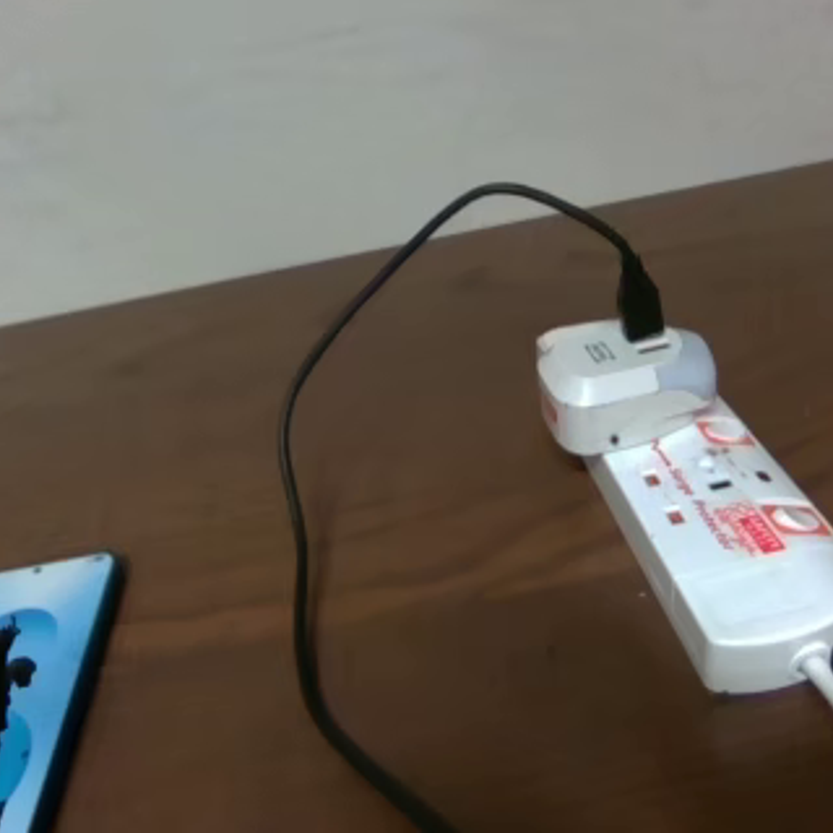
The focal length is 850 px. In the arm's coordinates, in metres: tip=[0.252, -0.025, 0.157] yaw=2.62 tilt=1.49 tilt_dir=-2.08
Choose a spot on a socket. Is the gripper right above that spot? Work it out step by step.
Socket: at (711, 521)
Spot straight below the gripper: below the image
Gap right in the image ≈ 0.094 m
Gap up in the image ≈ 0.176 m
Image right, in the arm's axes = (cos(yaw), sin(yaw)) = (cos(2.62), sin(2.62)) = (-0.867, 0.498)
Image up, in the arm's axes = (-sin(yaw), cos(yaw)) = (-0.498, -0.867)
Move = gap right · image right + gap up · image up = 0.094 · (-0.867, 0.498) + 0.176 · (-0.498, -0.867) = (-0.169, -0.106) m
Target = tip + move = (0.252, -0.025) + (-0.169, -0.106) = (0.083, -0.131) m
Distance to move = √((-0.169)² + (-0.106)²) = 0.199 m
Lined up (within 0.02 m)? 0.199 ≥ 0.02, so no
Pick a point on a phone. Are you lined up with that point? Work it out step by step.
Phone: at (50, 639)
Spot straight below the gripper: below the image
Gap right in the image ≈ -0.163 m
Gap up in the image ≈ 0.168 m
Image right, in the arm's axes = (cos(yaw), sin(yaw)) = (cos(2.62), sin(2.62)) = (-0.867, 0.498)
Image up, in the arm's axes = (-sin(yaw), cos(yaw)) = (-0.498, -0.867)
Move = gap right · image right + gap up · image up = -0.163 · (-0.867, 0.498) + 0.168 · (-0.498, -0.867) = (0.058, -0.227) m
Target = tip + move = (0.252, -0.025) + (0.058, -0.227) = (0.310, -0.252) m
Distance to move = √(0.058² + (-0.227)²) = 0.234 m
Lined up (within 0.02 m)? 0.234 ≥ 0.02, so no
